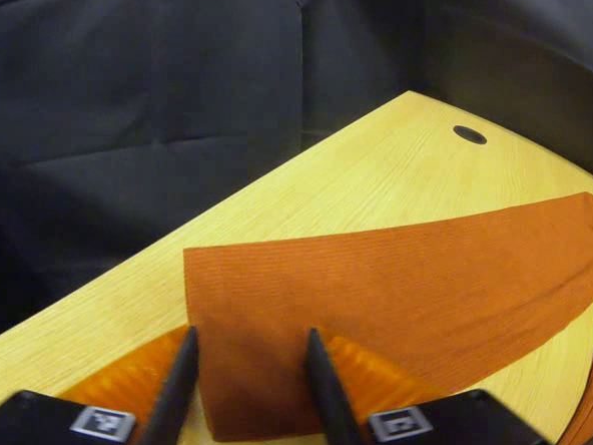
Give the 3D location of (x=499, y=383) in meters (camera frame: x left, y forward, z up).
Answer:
(-0.118, 0.132, -0.103)

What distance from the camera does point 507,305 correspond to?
176 millimetres

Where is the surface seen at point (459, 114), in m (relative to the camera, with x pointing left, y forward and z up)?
(-0.284, 0.468, 0.201)

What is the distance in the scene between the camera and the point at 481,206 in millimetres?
260

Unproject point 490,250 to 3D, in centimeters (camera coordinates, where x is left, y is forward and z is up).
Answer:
(-15.2, 21.6, -2.6)

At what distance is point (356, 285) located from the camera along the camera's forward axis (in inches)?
7.18

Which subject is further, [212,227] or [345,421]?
[212,227]

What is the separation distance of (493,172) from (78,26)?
65.7 centimetres

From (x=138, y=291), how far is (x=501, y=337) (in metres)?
0.219

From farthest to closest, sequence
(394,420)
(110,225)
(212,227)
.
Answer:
(110,225) > (212,227) > (394,420)

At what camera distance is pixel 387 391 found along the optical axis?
0.093 meters

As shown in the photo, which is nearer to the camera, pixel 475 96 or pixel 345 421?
pixel 345 421

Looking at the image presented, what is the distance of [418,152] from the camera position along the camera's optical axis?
328 mm

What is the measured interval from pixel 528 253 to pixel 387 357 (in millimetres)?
171

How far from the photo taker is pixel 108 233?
24.09 inches

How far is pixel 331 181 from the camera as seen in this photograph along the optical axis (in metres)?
0.264

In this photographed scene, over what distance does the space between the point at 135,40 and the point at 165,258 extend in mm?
460

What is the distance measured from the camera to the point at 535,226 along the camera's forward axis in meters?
0.247

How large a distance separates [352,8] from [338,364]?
0.583 metres

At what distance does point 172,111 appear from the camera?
0.501 meters

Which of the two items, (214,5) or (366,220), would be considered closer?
(366,220)

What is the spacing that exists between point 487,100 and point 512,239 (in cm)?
36.5

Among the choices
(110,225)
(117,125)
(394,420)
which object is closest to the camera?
(394,420)
